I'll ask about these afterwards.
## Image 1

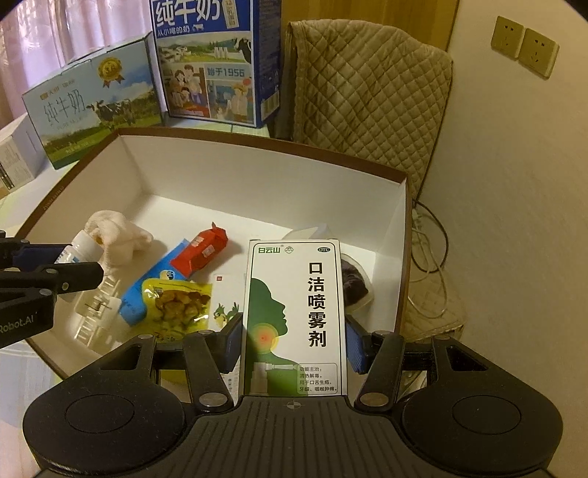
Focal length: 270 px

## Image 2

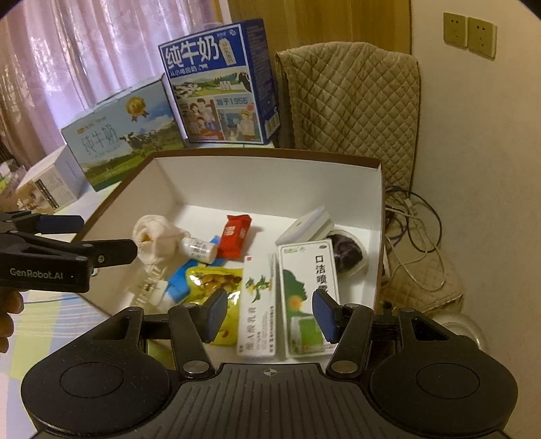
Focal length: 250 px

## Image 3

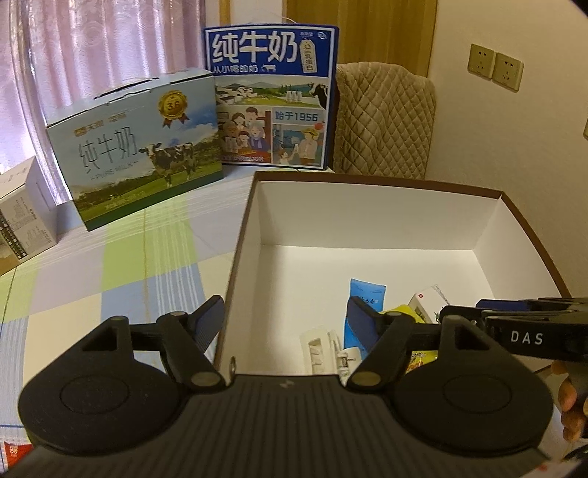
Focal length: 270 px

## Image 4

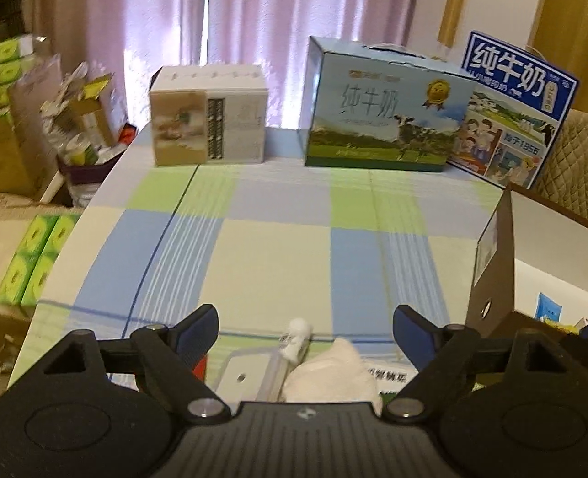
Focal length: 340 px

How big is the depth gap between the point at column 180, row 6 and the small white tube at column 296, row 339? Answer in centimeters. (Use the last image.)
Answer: Around 80.0 cm.
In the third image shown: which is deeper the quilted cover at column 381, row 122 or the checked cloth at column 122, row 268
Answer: The quilted cover.
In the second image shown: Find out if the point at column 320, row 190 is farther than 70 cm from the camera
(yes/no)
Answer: No.
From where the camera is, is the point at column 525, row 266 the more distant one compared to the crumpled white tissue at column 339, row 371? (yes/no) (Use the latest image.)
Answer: Yes.
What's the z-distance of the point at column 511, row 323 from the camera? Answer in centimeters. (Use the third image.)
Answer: Around 10.5 cm.
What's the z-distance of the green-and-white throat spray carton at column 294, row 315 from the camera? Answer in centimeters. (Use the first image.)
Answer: Around 13.1 cm.
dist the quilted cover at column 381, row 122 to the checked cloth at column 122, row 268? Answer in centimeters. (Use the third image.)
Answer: Around 65.0 cm.
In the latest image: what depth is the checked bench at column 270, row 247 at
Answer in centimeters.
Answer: Around 43.0 cm.
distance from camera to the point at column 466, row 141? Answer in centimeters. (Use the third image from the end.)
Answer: Around 46.2 cm.
